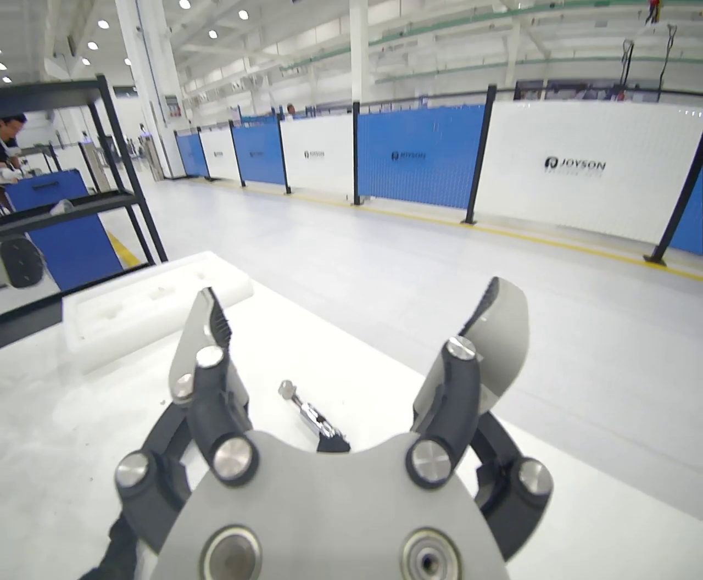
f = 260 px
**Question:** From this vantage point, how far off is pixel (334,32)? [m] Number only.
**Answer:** 4.56

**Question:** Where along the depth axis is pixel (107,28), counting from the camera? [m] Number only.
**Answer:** 3.98

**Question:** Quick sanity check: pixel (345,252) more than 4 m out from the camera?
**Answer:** no

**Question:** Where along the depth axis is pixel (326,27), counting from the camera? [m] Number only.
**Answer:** 4.59

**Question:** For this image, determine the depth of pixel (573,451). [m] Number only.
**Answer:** 0.76

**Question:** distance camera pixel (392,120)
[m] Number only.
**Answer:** 2.67

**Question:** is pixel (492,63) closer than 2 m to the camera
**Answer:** no

